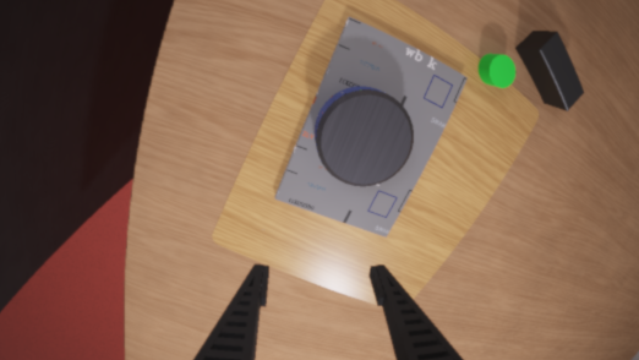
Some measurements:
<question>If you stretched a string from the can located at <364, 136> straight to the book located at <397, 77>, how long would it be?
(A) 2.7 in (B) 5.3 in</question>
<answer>A</answer>
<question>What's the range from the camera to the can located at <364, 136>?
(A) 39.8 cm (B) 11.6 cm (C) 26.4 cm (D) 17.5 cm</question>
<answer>C</answer>
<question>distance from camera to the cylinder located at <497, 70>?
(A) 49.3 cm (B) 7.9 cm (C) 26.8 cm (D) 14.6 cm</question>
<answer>C</answer>
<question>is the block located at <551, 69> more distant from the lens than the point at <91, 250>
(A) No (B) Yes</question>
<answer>A</answer>
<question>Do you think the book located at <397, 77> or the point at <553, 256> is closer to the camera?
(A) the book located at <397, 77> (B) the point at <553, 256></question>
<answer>A</answer>
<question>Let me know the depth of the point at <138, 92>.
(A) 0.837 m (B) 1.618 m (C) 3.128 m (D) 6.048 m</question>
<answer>A</answer>
